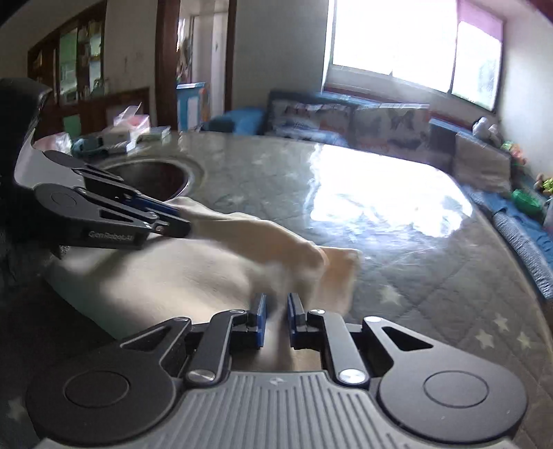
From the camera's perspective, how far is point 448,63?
1778mm

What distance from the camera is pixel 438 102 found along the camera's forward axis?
1979mm

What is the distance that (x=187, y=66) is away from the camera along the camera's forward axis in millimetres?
3154

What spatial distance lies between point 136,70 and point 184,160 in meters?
2.515

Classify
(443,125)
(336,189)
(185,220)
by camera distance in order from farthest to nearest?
(443,125), (336,189), (185,220)

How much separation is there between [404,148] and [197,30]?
12.364ft

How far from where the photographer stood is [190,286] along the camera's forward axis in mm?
152

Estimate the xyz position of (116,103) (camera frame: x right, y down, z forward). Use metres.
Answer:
(-1.552, -1.325, 1.854)

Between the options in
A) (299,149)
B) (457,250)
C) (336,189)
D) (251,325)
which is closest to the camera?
(251,325)

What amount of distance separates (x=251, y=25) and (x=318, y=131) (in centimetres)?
113.8

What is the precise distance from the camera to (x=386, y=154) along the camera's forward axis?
165.7 centimetres

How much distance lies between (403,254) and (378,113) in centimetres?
176.8

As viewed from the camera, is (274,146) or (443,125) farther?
(443,125)

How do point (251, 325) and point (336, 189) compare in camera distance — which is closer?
point (251, 325)

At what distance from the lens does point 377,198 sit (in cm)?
34.1

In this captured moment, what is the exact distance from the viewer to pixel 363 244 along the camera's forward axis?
0.247 meters

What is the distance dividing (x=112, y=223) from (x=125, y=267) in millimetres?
41

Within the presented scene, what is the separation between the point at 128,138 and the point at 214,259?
0.506 meters

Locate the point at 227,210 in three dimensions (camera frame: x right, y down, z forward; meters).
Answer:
(-0.056, -0.034, 0.287)

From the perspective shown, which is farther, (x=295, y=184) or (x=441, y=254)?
(x=295, y=184)

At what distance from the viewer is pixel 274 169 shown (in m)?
0.399

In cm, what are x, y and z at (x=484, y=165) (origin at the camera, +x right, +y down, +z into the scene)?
(162.5, -59.2, 146.2)

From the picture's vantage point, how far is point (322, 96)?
172.7cm
